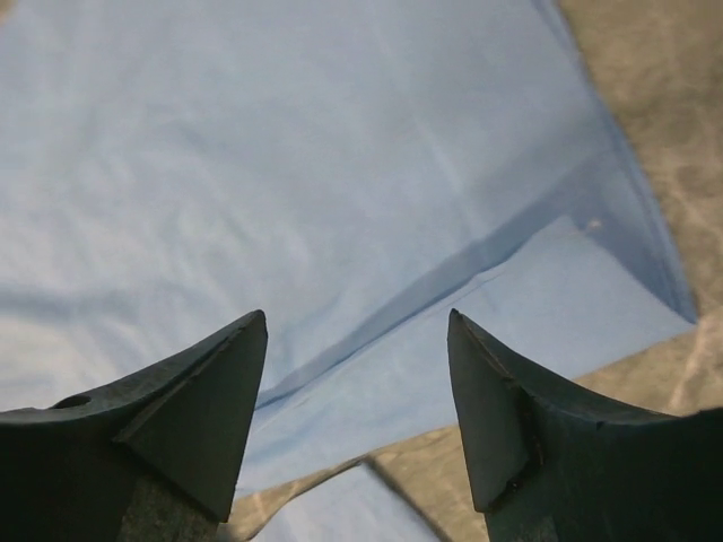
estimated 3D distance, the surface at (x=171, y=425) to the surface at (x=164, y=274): 243 millimeters
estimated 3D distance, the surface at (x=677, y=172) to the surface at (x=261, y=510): 357 millimeters
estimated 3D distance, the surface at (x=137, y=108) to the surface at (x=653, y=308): 311 millimeters
